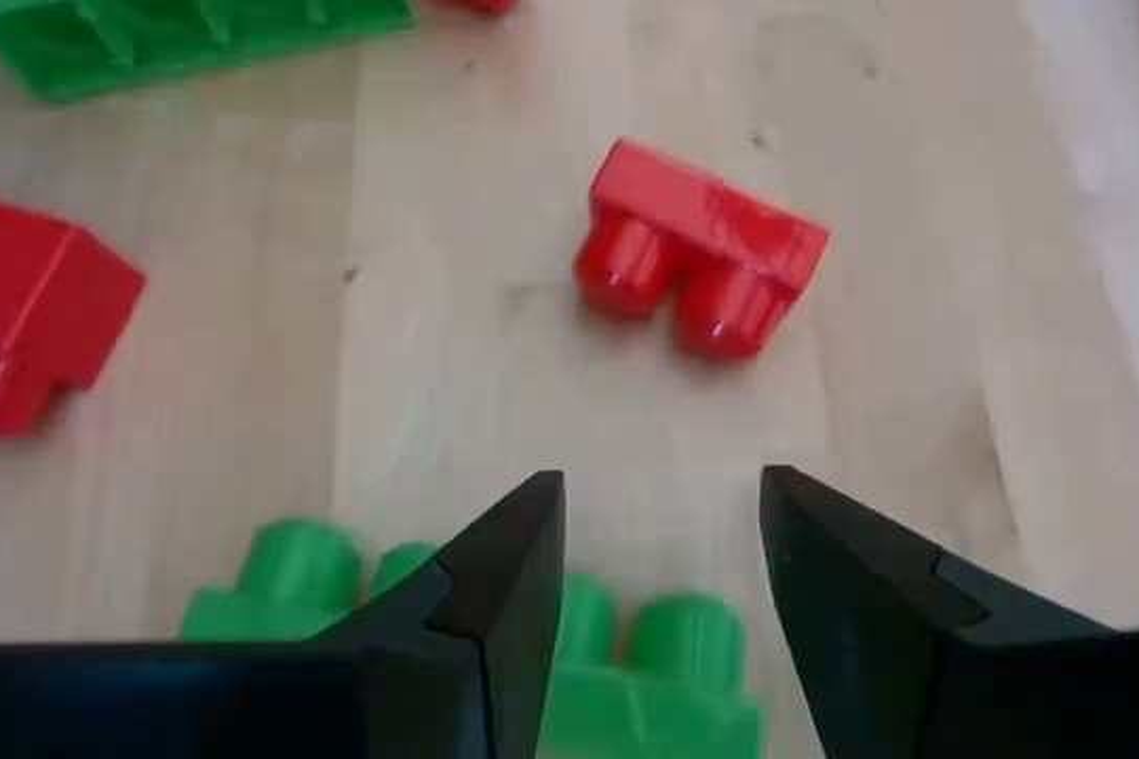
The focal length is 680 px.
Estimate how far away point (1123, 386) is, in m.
0.201
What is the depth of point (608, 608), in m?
0.160
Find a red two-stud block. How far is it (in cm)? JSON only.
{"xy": [684, 232], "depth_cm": 18.0}
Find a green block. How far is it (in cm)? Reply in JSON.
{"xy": [79, 45], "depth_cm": 21.3}
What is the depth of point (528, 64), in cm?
23.4
